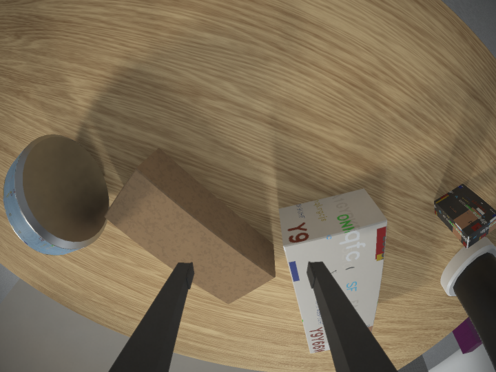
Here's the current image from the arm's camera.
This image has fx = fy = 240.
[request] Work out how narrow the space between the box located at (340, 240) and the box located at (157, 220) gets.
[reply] 1 cm.
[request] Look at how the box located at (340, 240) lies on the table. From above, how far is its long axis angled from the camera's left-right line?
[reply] 74 deg.
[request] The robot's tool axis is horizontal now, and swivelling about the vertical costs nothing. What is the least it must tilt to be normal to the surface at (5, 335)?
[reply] 0 deg.
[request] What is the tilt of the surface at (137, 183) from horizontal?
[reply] 0 deg.
